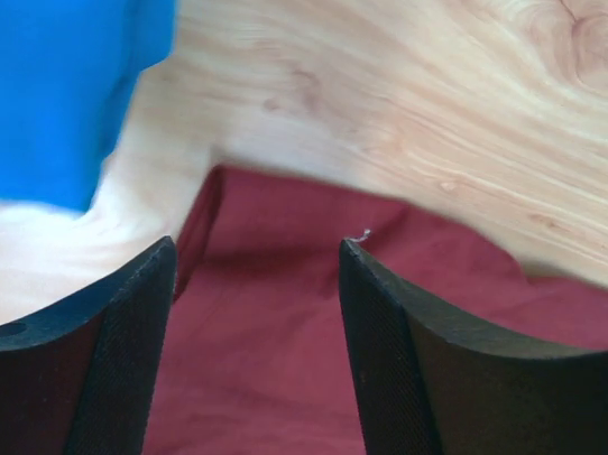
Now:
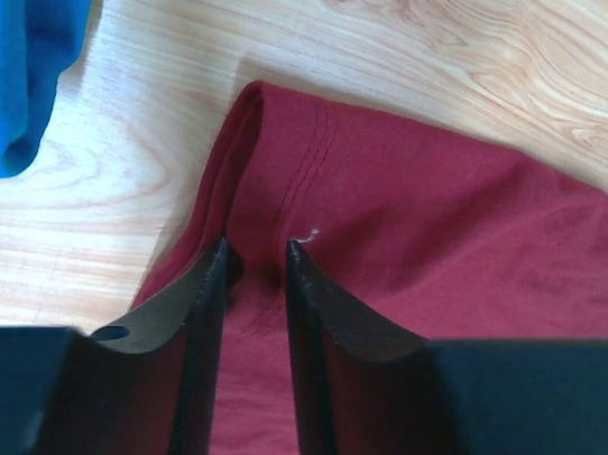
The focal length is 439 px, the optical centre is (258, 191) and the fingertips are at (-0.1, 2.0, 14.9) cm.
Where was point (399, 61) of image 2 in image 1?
[314, 144]
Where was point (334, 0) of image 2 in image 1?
[269, 109]
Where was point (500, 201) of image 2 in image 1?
[393, 236]
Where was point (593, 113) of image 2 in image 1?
[452, 172]
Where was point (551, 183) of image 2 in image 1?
[427, 223]
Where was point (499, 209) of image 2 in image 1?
[393, 241]
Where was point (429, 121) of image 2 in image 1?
[338, 183]
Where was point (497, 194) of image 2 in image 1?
[391, 231]
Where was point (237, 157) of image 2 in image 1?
[211, 209]
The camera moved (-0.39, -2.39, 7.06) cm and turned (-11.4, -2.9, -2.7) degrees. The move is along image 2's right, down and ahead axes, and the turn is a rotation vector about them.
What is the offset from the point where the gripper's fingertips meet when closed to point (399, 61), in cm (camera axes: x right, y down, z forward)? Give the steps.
Match in image 1: (314, 144)
Lens distortion: small
Corrected for the turn = (314, 144) rotated by (11.4, 2.9, 2.7) degrees = (344, 55)
Disparity in x = 344 - 399 = -55 px
Pixels from centre = 344 - 258 = 86 px
Depth = (focal length * move right - pixels from centre * move ahead) / disparity = (439 * (-0.39) - 86 * 7.06) / (-55) = (-171.21 - 607.16) / (-55) = -778.37 / (-55) = 14.2 cm
Right of the camera = (x - centre x) * depth / focal length = (399 - 258) * 14.2 / 439 = 4.6 cm
Down from the camera = (y - centre y) * depth / focal length = (61 - 191) * 14.2 / 439 = -4.2 cm
Offset = (right, down, depth) - fingertips = (4.6, -4.2, 14.2) - (-0.1, 2.0, 14.9) = (4.7, -6.2, -0.7) cm
Would closing now pinch that exact spot? no
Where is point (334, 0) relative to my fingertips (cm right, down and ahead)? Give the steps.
Match in image 1: (269, 109)
Lens distortion: small
Corrected for the turn = (269, 109) rotated by (11.4, 2.9, 2.7) degrees = (299, 15)
Disparity in x = 299 - 334 = -35 px
Pixels from centre = 299 - 258 = 41 px
Depth = (focal length * move right - pixels from centre * move ahead) / disparity = (439 * (-0.39) - 41 * 7.06) / (-35) = (-171.21 - 289.46) / (-35) = -460.67 / (-35) = 13.2 cm
Right of the camera = (x - centre x) * depth / focal length = (334 - 258) * 13.2 / 439 = 2.3 cm
Down from the camera = (y - centre y) * depth / focal length = (0 - 191) * 13.2 / 439 = -5.7 cm
Offset = (right, down, depth) - fingertips = (2.3, -5.7, 13.2) - (-0.1, 2.0, 14.9) = (2.4, -7.7, -1.7) cm
Would closing now pinch that exact spot? no
